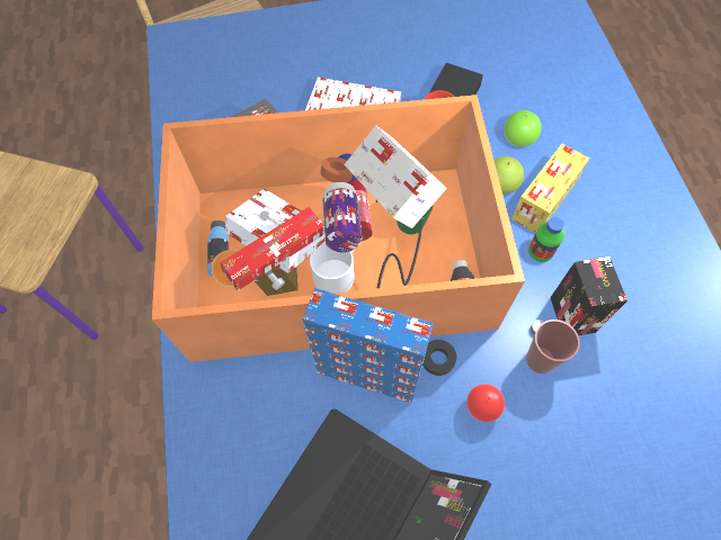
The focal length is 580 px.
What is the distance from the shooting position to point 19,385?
2053mm

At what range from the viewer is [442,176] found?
1.302 metres

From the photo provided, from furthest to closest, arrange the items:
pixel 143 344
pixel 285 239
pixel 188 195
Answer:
1. pixel 143 344
2. pixel 188 195
3. pixel 285 239

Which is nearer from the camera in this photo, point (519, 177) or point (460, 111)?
point (460, 111)

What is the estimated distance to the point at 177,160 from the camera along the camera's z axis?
112.5 cm

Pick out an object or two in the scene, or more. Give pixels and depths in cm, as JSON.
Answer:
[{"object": "box", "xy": [366, 343], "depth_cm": 86.3}, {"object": "bottle", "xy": [216, 242], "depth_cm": 118.6}]

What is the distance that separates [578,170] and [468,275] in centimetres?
32.6

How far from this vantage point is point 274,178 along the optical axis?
1.269 metres

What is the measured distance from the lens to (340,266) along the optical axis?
1.200 metres

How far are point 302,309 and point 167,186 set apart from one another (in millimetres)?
339

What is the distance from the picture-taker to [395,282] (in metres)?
1.186

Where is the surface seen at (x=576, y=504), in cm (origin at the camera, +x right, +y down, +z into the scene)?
(36.9, 40.1, 99.7)

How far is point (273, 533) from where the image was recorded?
0.973 meters

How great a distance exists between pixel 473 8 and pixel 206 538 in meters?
1.393

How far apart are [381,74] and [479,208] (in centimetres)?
50.9

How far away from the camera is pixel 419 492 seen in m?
0.997

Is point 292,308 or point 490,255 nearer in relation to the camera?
point 292,308

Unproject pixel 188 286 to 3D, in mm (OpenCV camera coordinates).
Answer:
(-328, 31, 1114)
